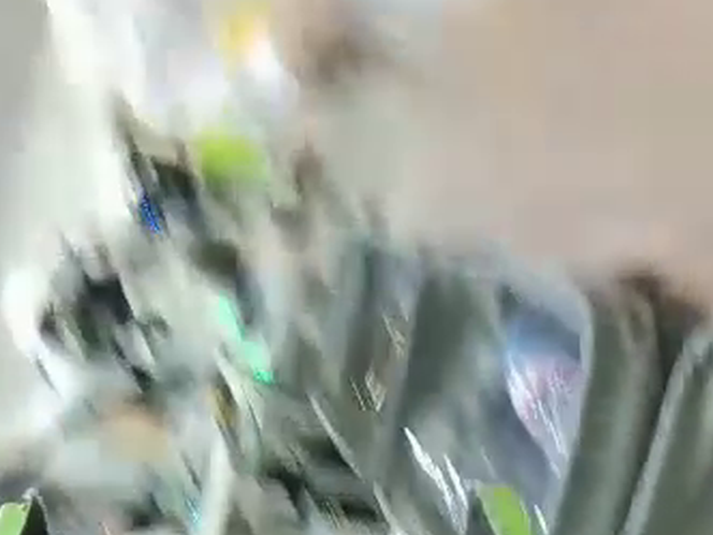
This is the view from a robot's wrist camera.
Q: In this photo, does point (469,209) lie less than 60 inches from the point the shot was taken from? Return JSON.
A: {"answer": true}
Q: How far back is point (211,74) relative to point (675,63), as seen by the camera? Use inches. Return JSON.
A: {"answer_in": 24}
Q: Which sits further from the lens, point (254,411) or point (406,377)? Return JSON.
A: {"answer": "point (254,411)"}
